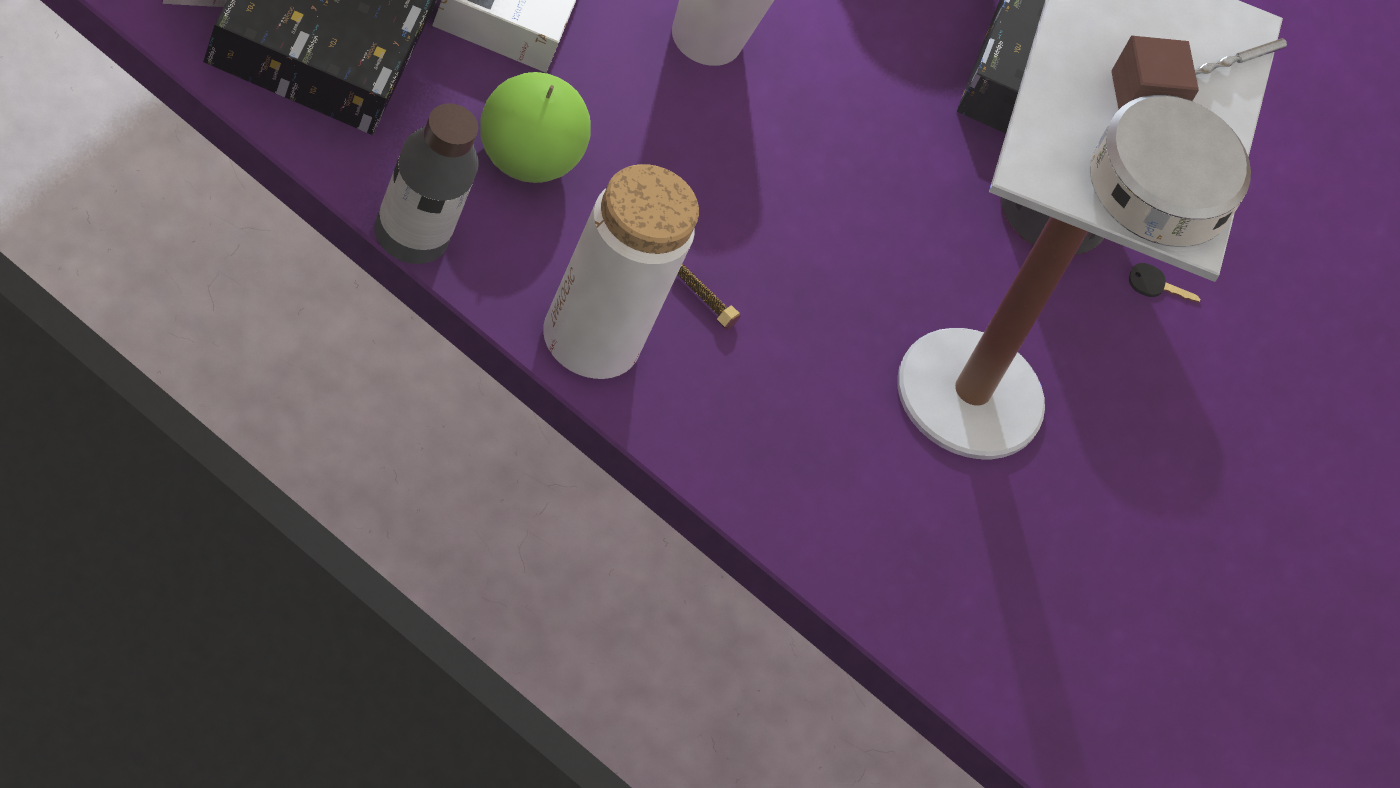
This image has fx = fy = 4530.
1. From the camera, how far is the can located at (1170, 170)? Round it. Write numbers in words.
Two hundred fifty centimetres
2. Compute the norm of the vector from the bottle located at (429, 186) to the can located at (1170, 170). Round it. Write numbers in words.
Forty-six centimetres
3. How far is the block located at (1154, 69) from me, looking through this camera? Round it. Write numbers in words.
Two hundred fifty-four centimetres
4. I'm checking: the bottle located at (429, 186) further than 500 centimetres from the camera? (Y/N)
N
